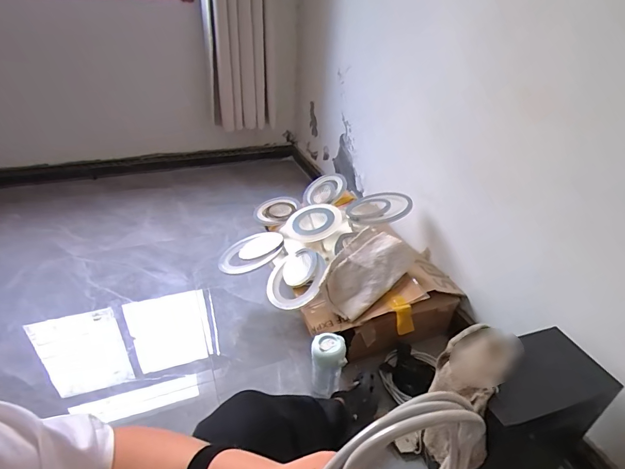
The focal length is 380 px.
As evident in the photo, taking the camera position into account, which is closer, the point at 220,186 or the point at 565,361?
the point at 565,361

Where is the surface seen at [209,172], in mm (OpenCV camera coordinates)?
(-560, -339, 2057)

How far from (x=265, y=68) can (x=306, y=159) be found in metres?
0.541

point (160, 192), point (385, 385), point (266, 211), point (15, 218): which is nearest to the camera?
point (385, 385)

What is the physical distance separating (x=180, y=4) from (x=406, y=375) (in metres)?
1.798

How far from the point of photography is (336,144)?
1.782 meters

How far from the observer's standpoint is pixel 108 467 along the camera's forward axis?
0.325 m

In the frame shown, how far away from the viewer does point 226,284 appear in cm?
141.0

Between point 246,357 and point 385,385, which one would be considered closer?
point 385,385

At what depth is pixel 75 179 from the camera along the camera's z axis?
1.951 metres

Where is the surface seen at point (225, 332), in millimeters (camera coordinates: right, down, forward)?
(-290, 328, 1264)

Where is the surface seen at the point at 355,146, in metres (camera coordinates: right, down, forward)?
(0.193, -0.391, 1.676)

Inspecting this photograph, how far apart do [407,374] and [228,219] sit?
3.453 feet

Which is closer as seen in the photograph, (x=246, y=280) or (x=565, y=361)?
(x=565, y=361)

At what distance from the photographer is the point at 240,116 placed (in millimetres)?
2062

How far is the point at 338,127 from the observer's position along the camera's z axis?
5.625ft

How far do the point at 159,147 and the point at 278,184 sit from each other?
27.92 inches

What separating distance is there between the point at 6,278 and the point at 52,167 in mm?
768

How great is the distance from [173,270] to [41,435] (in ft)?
3.872

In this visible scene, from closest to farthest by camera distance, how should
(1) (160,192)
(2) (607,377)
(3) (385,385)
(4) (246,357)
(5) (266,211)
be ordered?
(2) (607,377)
(3) (385,385)
(4) (246,357)
(5) (266,211)
(1) (160,192)

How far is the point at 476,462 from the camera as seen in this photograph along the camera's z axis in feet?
2.349

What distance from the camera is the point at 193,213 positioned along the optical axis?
1.748 metres

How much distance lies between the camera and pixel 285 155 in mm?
2292
